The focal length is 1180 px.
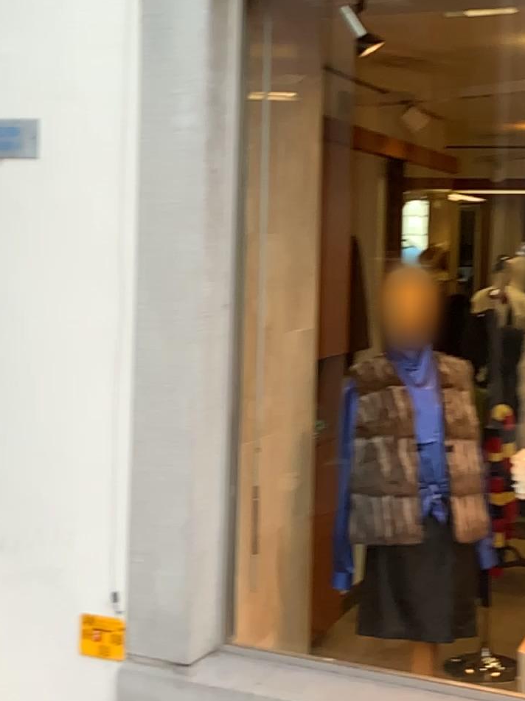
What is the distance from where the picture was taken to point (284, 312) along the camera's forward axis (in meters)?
3.51

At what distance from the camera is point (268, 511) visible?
3.48 m

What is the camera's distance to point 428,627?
3507mm

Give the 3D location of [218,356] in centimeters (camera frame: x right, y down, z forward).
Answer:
(-12, 2, 325)

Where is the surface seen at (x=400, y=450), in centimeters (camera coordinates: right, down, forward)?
(41, 29, 348)

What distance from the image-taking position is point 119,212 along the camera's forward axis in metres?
3.14

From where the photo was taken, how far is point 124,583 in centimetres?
318

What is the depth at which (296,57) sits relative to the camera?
357 cm

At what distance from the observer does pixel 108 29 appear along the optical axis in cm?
312

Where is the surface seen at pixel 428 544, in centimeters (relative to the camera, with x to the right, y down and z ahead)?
(49, 57, 348)

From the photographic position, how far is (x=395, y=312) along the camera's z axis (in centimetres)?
355

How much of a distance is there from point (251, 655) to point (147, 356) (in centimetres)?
84

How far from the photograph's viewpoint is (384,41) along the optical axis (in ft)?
14.5

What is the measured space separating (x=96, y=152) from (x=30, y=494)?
955mm
